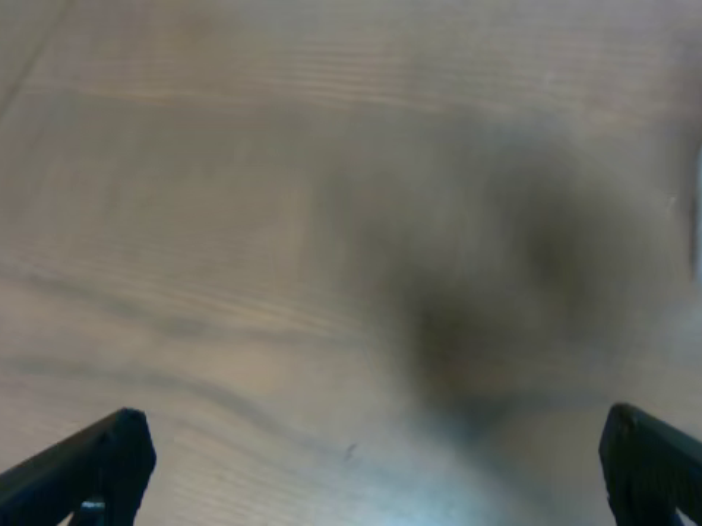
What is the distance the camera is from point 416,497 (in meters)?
0.261

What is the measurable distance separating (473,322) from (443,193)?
0.094 metres

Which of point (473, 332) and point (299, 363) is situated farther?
point (299, 363)

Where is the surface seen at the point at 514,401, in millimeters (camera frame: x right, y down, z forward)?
(93, 79, 267)

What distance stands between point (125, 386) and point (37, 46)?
0.420m

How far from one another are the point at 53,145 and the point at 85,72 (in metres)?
0.089

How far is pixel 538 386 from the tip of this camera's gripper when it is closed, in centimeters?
20.4

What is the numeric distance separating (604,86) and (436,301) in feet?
0.641

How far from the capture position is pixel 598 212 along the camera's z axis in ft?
0.967

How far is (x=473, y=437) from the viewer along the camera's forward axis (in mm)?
265

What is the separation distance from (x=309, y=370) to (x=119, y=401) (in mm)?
140

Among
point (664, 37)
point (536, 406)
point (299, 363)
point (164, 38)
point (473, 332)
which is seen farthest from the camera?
point (164, 38)

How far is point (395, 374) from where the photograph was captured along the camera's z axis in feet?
0.952

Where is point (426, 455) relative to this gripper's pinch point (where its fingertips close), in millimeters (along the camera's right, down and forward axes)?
(41, 75, 173)

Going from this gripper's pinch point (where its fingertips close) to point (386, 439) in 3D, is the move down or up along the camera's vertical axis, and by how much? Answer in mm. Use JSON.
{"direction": "down", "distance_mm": 69}

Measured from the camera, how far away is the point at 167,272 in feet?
1.194

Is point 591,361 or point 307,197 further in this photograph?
point 307,197

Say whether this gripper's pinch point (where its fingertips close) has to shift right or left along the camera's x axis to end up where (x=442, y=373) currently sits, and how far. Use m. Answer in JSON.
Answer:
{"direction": "right", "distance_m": 0.053}

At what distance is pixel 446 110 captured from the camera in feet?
1.160

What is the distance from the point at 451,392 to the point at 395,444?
0.044 meters

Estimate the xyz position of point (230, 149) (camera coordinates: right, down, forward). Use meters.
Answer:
(-0.099, -0.094, 0.395)

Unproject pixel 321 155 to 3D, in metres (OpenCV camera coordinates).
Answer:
(-0.023, -0.083, 0.369)

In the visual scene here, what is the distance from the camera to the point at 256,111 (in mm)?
404

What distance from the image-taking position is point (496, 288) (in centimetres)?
29.4

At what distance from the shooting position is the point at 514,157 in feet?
1.067

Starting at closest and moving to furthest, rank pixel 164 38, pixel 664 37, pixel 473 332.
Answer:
pixel 473 332
pixel 664 37
pixel 164 38
